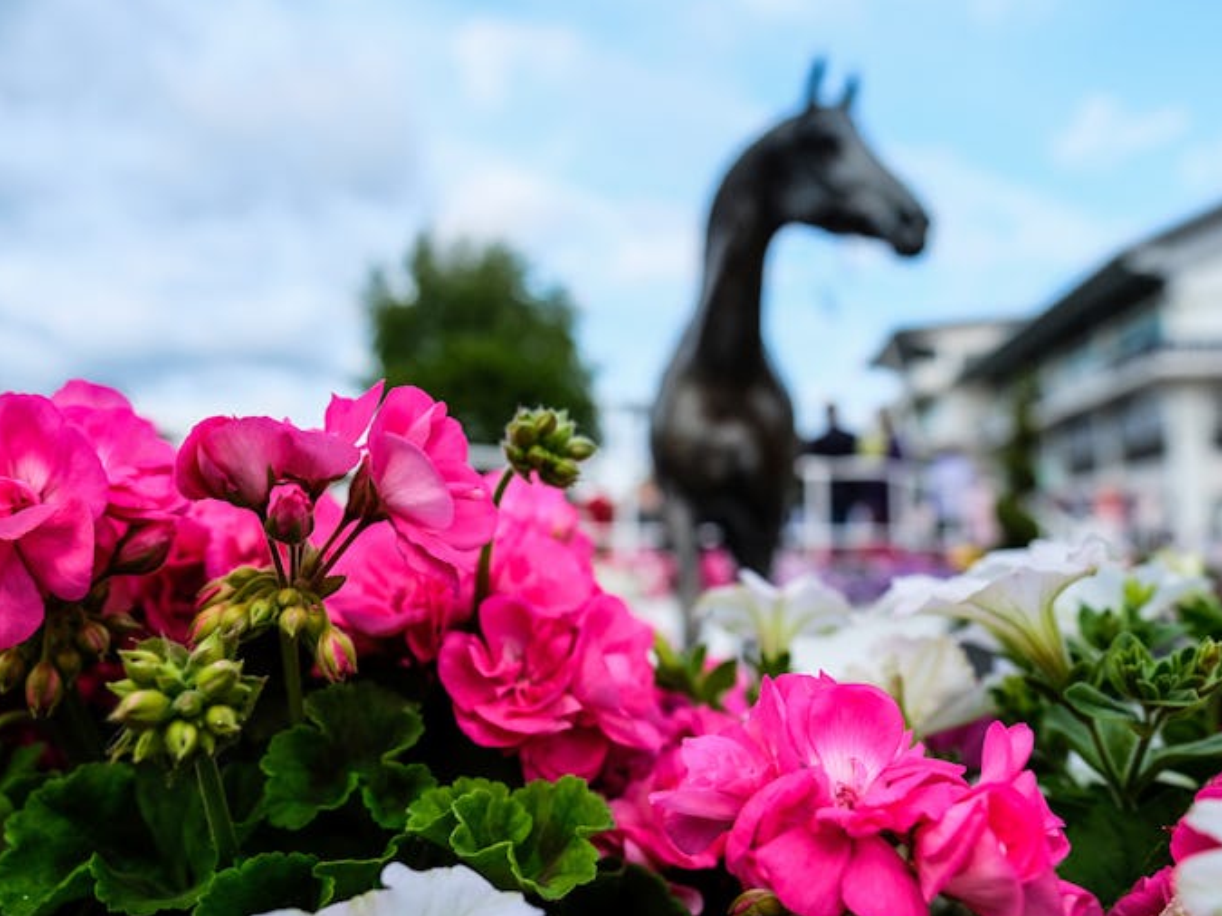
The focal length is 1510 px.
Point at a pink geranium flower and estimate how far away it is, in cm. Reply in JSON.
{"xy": [817, 802], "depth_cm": 36.6}
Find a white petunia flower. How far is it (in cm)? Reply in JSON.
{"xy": [1009, 598], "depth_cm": 42.8}
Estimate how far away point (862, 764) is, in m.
0.37
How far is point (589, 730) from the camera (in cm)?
43.0
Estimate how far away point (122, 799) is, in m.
0.42
